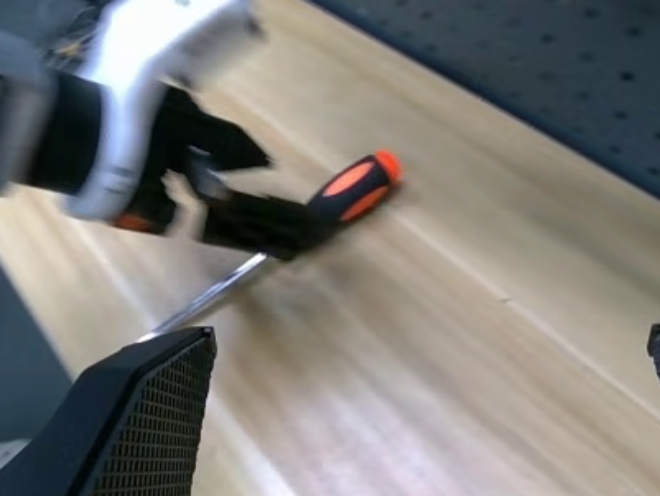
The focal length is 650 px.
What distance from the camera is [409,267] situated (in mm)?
348

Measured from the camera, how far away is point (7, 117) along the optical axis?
0.804 ft

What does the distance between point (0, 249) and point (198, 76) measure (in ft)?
0.767

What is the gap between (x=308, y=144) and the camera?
431 millimetres

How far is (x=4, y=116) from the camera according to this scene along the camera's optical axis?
244 millimetres

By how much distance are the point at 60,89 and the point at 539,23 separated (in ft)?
0.750

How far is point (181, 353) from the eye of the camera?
9.0 centimetres

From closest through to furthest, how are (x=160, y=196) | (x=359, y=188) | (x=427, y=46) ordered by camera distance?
(x=160, y=196) → (x=359, y=188) → (x=427, y=46)

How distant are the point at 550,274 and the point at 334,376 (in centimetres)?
11.9

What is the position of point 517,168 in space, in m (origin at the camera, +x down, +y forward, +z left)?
(-0.045, 0.369, -0.107)

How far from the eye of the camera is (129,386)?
7.6cm

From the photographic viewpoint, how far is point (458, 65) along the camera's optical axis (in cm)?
41.4

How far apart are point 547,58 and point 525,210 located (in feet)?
0.263

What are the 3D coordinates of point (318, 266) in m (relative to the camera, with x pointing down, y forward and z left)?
(0.010, 0.366, 0.006)

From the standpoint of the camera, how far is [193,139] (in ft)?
0.975

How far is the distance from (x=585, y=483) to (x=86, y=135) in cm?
24.7

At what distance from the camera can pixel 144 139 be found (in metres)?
0.275

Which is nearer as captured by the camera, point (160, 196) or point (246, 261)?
point (160, 196)

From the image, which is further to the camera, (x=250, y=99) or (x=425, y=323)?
(x=250, y=99)

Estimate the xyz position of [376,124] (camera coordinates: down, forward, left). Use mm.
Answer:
(-80, 426, -30)

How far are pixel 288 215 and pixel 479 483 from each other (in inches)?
6.32

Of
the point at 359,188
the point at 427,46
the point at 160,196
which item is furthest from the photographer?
the point at 427,46

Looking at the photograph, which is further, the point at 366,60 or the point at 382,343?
the point at 366,60
